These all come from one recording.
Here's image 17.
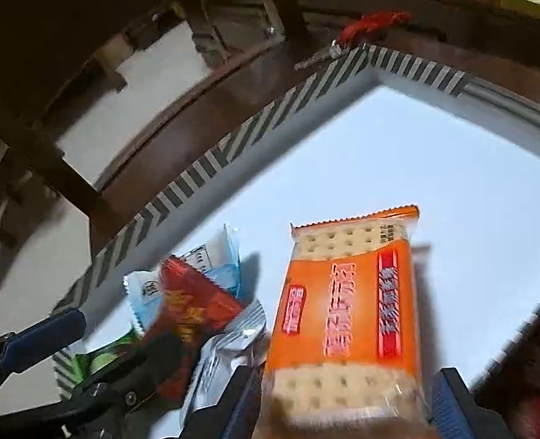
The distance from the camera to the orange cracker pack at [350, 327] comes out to 0.138 metres.
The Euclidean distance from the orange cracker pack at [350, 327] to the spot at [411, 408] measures 0.040 metres.
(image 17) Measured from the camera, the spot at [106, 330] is 0.259 metres away.
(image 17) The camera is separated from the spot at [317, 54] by 0.379 metres.
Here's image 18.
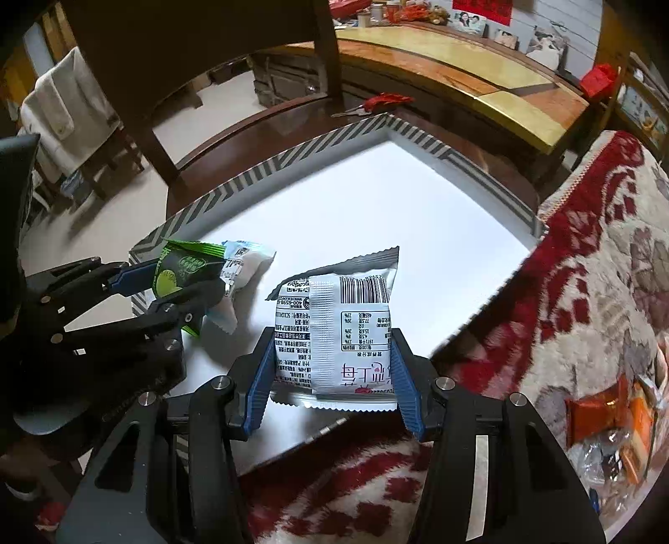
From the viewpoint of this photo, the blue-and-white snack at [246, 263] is 0.189 metres away.
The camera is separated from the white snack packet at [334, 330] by 0.103 metres.
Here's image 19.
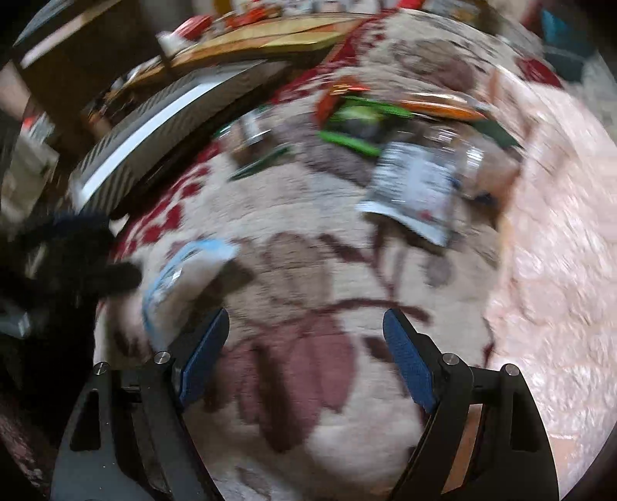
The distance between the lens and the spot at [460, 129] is 0.155 metres.
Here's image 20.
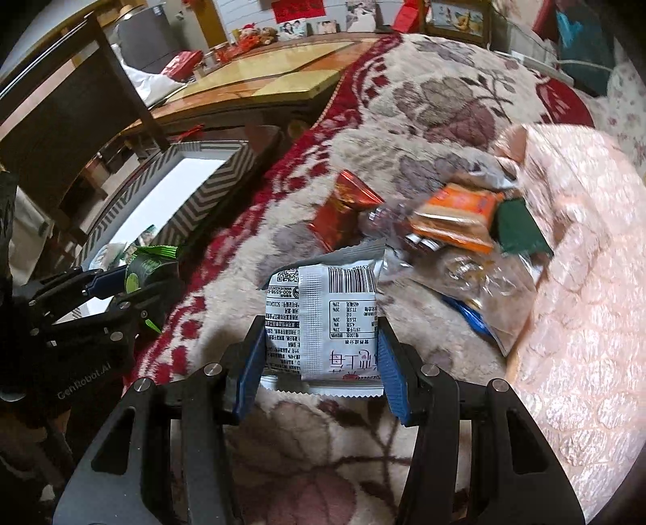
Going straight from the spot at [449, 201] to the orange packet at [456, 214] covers 0.032 metres.
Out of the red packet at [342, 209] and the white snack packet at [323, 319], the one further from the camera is the red packet.
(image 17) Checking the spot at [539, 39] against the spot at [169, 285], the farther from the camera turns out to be the spot at [539, 39].
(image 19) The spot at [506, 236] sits 0.135 metres from the camera.
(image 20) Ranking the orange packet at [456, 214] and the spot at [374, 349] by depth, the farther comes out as the orange packet at [456, 214].
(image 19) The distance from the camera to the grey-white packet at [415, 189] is 0.148 metres.
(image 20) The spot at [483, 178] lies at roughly 0.200 metres from the camera.
